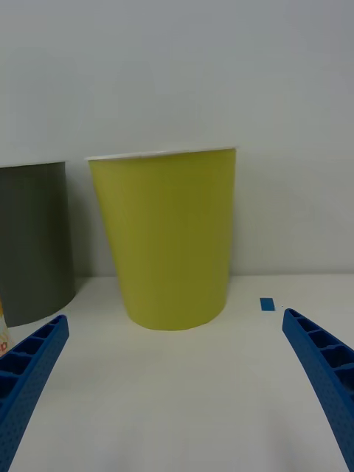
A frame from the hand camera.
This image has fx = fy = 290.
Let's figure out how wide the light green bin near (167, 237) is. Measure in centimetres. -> 16.8cm.
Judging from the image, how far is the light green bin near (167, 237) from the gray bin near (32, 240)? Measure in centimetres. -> 20.4cm.
